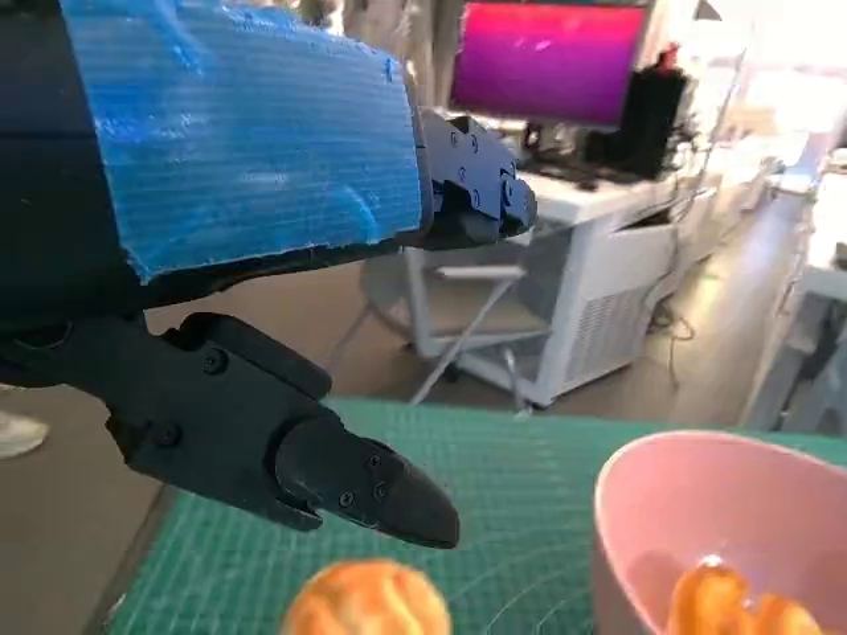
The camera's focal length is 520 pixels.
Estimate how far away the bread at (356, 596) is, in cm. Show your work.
Physical size: about 6.8 cm
Opposite edges: (297, 596), (441, 596)
Size in the image = 441 - 297 = 144 px
Depth = focal length * physical size / size in the image = 520 * 6.8 / 144 = 24.6 cm
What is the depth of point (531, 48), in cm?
128.9
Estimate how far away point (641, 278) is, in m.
1.672
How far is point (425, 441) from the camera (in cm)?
40.9
